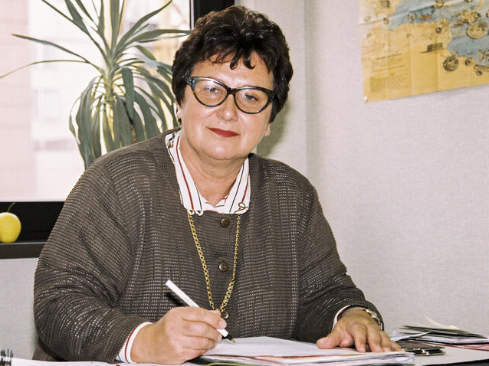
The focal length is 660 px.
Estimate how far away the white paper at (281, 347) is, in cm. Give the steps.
Opposite edges: (207, 352), (357, 352)
Real size ≈ 26.4 cm
Apparent size = 357 - 207 = 150 px
Distance from the camera = focal length * real size / apparent size = 660 * 26.4 / 150 = 116.2 cm
